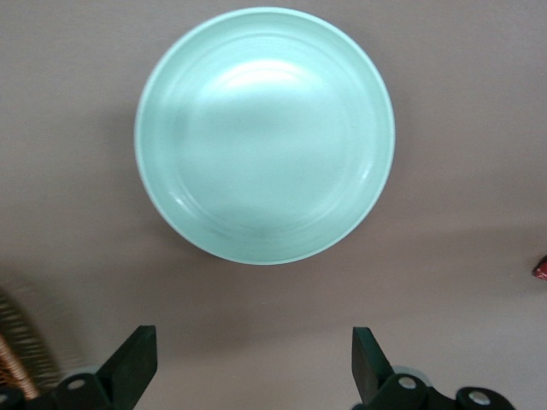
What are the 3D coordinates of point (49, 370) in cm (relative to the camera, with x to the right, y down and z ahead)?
(-23.2, 16.5, 33.5)

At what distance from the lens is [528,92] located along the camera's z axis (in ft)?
0.95

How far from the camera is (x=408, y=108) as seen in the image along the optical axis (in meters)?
0.28

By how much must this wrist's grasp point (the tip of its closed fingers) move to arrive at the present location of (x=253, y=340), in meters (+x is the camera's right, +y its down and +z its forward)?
(-0.014, 0.079, 0.190)

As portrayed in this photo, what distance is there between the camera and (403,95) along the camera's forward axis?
0.909 feet

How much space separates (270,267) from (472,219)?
8.20 inches

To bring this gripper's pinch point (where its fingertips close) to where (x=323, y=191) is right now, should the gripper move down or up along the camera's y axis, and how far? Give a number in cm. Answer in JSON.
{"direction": "up", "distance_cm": 7.7}

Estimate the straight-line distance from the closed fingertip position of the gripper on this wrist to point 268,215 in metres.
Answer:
0.14

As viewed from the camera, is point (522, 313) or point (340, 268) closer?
point (340, 268)

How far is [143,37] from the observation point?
0.24m

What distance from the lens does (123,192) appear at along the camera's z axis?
278mm

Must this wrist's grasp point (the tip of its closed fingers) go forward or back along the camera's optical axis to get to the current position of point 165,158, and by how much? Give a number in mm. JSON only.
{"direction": "forward", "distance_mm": 94}

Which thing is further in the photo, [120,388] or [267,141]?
[267,141]

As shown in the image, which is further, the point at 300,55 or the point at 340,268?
the point at 340,268

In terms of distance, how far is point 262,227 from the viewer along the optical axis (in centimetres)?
29.6

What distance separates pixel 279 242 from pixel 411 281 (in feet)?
0.52

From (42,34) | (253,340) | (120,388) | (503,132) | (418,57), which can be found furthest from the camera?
(253,340)

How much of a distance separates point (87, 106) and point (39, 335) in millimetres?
229

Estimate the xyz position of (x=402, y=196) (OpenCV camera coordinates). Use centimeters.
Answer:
(12.0, -1.1, 31.2)

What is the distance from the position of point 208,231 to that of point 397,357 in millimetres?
279

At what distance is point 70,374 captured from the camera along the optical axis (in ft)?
1.12

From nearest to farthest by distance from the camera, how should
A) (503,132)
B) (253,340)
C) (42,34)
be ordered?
(42,34), (503,132), (253,340)

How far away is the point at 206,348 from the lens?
0.35 meters

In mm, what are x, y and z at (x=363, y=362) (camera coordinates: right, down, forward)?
(34, 60, 129)

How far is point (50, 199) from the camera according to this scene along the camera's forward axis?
0.894 ft

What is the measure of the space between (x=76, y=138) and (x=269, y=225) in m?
0.17

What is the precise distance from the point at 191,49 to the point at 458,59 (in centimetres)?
21.4
